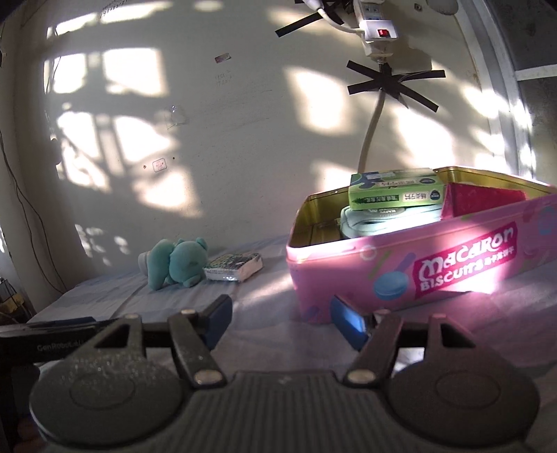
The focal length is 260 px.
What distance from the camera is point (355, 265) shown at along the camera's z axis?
7.68 inches

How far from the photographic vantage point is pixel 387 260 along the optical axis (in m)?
0.190

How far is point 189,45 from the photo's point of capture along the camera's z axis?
1.363 ft

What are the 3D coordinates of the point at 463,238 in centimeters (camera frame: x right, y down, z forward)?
(14.4, -0.1, 17.4)

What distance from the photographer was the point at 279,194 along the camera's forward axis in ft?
1.706

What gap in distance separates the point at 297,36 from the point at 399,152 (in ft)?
1.055

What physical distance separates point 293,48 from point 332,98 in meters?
0.133

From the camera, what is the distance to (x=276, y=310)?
0.263m

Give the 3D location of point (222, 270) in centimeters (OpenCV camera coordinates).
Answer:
(-8.8, 4.4, 35.8)

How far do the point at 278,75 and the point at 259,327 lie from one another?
0.454 m

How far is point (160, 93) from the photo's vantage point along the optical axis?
0.453 meters

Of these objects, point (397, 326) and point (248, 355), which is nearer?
point (397, 326)

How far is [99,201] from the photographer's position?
542 millimetres

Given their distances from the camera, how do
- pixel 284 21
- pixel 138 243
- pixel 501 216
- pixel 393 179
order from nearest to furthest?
1. pixel 501 216
2. pixel 393 179
3. pixel 284 21
4. pixel 138 243

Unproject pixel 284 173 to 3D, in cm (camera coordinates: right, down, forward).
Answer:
(0.0, -13.1, 50.6)

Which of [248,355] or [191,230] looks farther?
[191,230]

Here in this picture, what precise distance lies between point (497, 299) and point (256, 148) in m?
0.468

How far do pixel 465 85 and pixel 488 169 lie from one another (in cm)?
20.7

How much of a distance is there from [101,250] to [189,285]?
41.8 cm

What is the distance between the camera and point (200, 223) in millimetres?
550

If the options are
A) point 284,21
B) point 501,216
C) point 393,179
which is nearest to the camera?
point 501,216

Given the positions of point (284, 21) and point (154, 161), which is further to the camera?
point (154, 161)

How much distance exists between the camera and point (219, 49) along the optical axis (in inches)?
16.54
